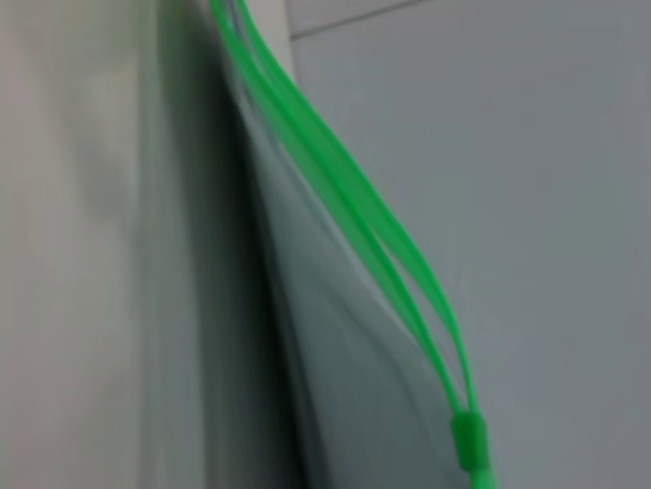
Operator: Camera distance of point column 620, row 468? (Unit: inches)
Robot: about 14.4 in
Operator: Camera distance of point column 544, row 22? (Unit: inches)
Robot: about 16.4 in
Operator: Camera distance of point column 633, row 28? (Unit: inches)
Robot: about 15.9 in
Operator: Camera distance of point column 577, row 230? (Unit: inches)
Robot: about 15.5 in
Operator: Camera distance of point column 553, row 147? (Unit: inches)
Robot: about 15.8 in
